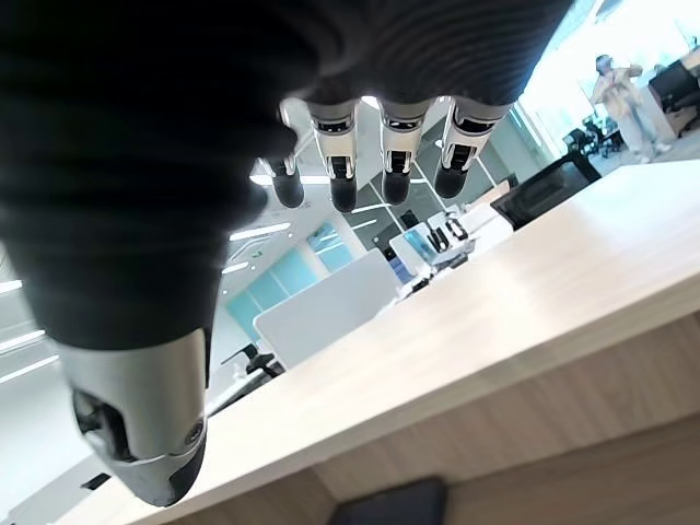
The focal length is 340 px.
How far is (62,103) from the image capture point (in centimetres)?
4.5

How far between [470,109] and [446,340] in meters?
0.224

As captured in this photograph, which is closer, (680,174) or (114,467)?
(114,467)

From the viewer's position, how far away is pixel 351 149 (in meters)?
0.157

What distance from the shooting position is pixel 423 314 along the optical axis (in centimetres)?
39.9

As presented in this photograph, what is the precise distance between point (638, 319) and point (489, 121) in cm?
14.9

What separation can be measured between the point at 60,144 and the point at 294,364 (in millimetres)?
1023

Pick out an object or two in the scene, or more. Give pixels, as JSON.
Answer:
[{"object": "person", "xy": [617, 82]}]

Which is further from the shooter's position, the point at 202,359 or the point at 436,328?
the point at 436,328

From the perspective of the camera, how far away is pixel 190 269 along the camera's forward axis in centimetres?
6.8

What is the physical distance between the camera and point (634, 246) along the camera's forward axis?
9.11 inches

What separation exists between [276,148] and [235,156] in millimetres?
11

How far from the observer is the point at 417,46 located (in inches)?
2.84

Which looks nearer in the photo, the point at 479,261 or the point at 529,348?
the point at 529,348

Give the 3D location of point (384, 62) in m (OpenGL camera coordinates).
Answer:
(0.012, 0.048, -0.077)

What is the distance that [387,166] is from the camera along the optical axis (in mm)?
172

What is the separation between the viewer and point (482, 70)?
0.080m

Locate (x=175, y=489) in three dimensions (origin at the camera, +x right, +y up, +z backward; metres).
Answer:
(-0.051, -0.069, -0.112)
